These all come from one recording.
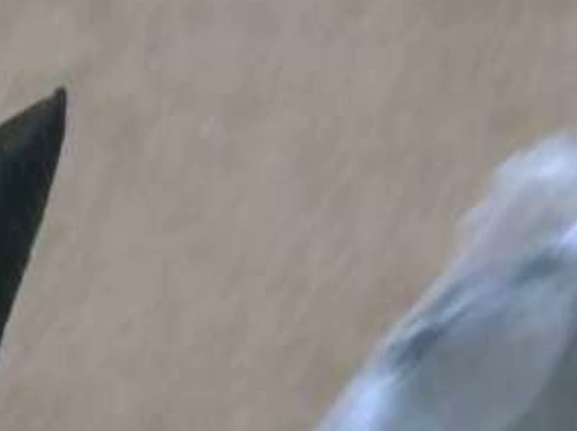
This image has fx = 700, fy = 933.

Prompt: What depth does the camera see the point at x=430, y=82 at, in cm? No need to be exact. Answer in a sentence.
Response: The point at x=430, y=82 is at a depth of 58 cm.

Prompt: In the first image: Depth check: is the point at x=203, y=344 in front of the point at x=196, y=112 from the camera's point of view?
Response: Yes.

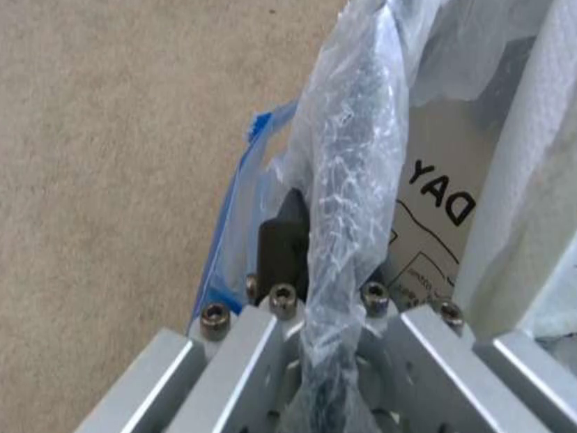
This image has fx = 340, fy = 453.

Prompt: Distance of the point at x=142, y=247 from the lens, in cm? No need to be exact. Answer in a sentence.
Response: The z-distance from the camera to the point at x=142, y=247 is 40 cm.

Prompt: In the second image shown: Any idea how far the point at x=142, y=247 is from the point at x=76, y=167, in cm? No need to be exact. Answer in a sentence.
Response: A straight line from the point at x=142, y=247 to the point at x=76, y=167 would be 12 cm long.

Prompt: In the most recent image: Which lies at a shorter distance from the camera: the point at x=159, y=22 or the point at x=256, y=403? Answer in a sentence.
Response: Between the point at x=256, y=403 and the point at x=159, y=22, the nearer to the camera turns out to be the point at x=256, y=403.

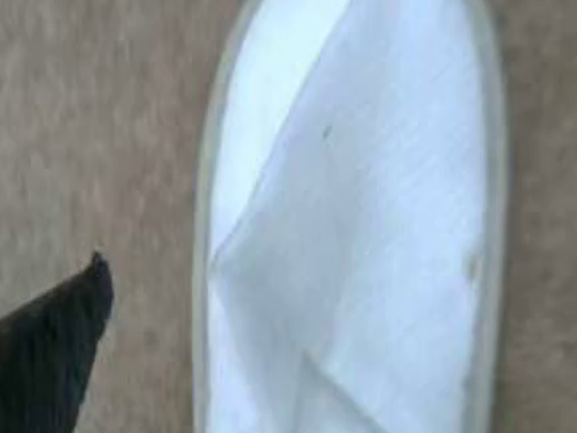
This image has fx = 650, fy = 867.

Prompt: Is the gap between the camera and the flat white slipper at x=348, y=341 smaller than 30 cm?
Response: Yes.

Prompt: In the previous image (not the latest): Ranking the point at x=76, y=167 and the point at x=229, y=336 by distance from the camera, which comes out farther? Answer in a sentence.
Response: Checking the point at x=76, y=167 against the point at x=229, y=336, the farther from the camera turns out to be the point at x=76, y=167.

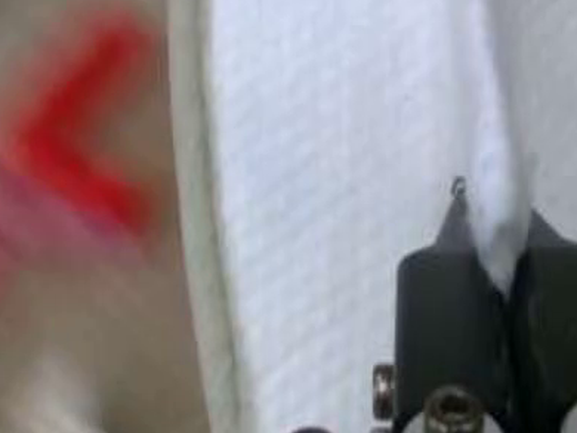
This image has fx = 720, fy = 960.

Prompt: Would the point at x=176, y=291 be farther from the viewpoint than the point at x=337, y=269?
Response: Yes.

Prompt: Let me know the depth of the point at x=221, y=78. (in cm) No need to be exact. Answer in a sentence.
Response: The picture puts the point at x=221, y=78 at a depth of 18 cm.

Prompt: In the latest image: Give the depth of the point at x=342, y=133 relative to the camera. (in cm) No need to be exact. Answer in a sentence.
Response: The picture puts the point at x=342, y=133 at a depth of 16 cm.

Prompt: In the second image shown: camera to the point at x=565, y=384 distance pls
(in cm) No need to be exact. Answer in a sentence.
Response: The point at x=565, y=384 appears at a camera distance of 7 cm.

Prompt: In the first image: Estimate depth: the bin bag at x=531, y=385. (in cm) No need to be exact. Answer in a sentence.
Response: The range from the camera to the bin bag at x=531, y=385 is 19 cm.

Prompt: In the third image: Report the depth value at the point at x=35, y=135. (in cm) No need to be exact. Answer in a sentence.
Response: The distance between the lens and the point at x=35, y=135 is 27 cm.

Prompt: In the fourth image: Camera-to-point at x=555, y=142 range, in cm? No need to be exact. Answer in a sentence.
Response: The point at x=555, y=142 is at a depth of 15 cm.

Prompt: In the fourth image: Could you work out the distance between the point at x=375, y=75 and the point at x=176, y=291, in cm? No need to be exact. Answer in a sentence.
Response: The 3D distance between the point at x=375, y=75 and the point at x=176, y=291 comes to 22 cm.

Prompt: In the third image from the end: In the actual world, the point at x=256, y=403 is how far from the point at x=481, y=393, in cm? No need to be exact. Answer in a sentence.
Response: The point at x=256, y=403 and the point at x=481, y=393 sit about 5 cm from each other.

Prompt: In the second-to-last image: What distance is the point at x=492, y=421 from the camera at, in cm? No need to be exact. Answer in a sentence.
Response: Seen from the camera, the point at x=492, y=421 lies at a depth of 19 cm.

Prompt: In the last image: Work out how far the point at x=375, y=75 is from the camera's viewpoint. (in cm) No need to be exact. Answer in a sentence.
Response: The depth of the point at x=375, y=75 is 16 cm.

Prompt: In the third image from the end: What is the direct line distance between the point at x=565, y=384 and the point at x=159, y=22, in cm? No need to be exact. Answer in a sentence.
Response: Measured in 3D, the distance from the point at x=565, y=384 to the point at x=159, y=22 is 61 cm.

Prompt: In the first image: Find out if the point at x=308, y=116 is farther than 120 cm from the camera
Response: No.

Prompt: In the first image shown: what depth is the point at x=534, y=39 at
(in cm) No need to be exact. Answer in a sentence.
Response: As far as I can tell, the point at x=534, y=39 is 60 cm from the camera.

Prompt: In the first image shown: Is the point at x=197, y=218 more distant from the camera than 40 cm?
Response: Yes.

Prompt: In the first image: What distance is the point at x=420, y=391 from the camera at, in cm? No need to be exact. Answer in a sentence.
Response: The point at x=420, y=391 is at a depth of 18 cm.

